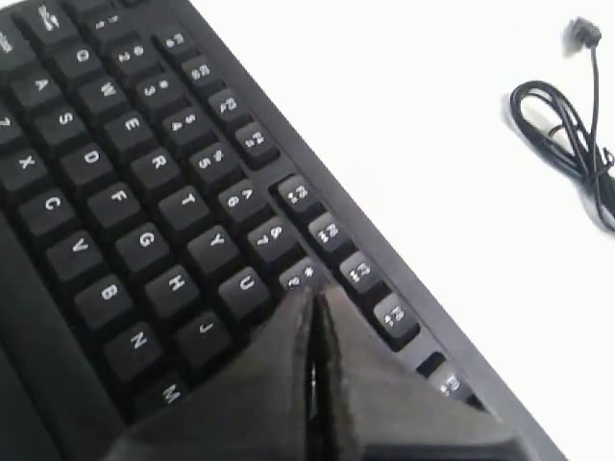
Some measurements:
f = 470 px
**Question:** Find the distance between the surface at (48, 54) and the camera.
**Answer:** About 19.2 cm.

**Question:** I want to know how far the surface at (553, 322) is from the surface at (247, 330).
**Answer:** About 13.8 cm.

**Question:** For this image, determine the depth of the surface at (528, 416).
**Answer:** About 16.6 cm.

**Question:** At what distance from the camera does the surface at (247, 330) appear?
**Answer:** About 16.0 cm.

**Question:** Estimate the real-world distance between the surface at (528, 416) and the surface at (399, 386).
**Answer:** About 12.3 cm.

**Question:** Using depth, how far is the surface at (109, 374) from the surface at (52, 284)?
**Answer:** About 3.5 cm.

